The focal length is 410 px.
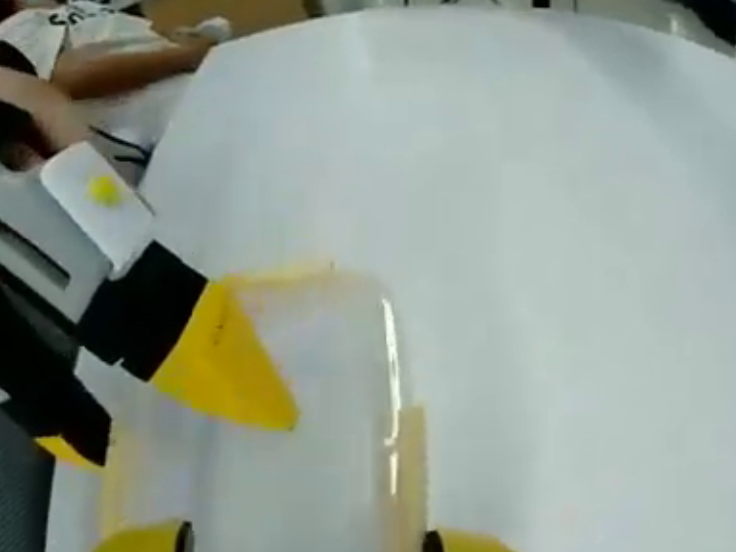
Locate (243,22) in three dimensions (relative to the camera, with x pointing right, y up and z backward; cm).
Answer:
(-47.2, 113.9, -147.1)

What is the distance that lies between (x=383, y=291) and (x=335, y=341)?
4.0 cm

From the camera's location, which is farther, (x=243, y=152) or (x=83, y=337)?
(x=243, y=152)

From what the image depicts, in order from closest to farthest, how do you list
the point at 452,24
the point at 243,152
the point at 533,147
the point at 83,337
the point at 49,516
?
the point at 83,337 < the point at 49,516 < the point at 533,147 < the point at 243,152 < the point at 452,24

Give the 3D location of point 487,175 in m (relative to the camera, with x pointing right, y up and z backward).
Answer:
(0.086, 0.073, -0.277)

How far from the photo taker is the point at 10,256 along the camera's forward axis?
6.6 centimetres

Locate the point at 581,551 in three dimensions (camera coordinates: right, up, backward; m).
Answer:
(0.110, -0.121, -0.142)

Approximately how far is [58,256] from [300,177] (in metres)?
0.241

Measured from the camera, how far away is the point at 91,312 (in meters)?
0.076

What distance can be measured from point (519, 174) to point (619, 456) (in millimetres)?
195

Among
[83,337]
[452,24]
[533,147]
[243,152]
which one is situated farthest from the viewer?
[452,24]

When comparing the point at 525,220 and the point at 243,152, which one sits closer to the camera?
the point at 525,220

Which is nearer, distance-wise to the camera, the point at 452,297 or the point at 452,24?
the point at 452,297

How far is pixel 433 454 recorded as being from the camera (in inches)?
7.09

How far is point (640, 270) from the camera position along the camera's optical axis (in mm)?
222

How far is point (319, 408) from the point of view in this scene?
20.0 cm

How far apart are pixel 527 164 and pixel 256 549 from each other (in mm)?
302

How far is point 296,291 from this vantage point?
0.242 m

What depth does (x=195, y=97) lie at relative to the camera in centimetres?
42.2

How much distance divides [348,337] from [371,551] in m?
0.113

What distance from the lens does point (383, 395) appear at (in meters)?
0.200

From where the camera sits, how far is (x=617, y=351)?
0.643 feet

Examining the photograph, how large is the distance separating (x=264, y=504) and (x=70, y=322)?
0.145m
